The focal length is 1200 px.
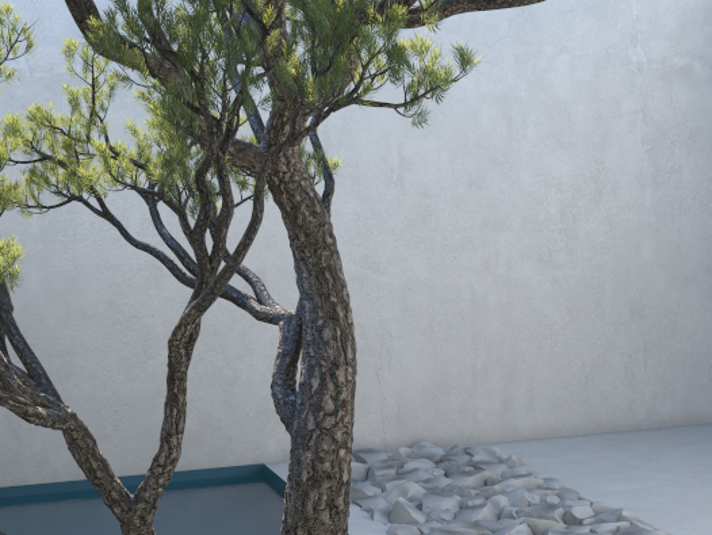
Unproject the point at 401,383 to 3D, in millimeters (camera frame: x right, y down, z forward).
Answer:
(229, 594, 6119)

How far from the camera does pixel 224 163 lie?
2.42 m

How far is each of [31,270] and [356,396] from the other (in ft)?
5.66

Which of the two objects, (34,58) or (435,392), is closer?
(34,58)

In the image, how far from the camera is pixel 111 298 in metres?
5.69

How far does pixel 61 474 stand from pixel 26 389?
3109 millimetres

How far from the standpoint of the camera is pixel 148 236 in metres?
5.74

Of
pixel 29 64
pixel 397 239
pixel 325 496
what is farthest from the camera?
pixel 397 239

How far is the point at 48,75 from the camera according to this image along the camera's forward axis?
559 cm

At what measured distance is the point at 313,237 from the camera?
2999 mm

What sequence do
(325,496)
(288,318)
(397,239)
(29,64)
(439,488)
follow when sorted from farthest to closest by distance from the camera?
(397,239)
(29,64)
(439,488)
(288,318)
(325,496)

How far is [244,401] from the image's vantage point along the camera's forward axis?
5.89 meters

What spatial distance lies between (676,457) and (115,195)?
2.93 metres

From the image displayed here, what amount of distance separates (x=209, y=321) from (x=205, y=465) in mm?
706

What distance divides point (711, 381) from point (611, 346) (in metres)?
0.63

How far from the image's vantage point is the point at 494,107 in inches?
246

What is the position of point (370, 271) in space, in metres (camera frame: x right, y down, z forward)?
(0.07, 0.02, 6.06)

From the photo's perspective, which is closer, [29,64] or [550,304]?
[29,64]

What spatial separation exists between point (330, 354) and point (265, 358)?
118 inches

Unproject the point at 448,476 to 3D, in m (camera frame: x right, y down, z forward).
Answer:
(0.42, 0.96, 5.52)

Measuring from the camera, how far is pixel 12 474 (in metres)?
5.57

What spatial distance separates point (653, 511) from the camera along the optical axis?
15.3 ft

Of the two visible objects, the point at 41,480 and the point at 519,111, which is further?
the point at 519,111
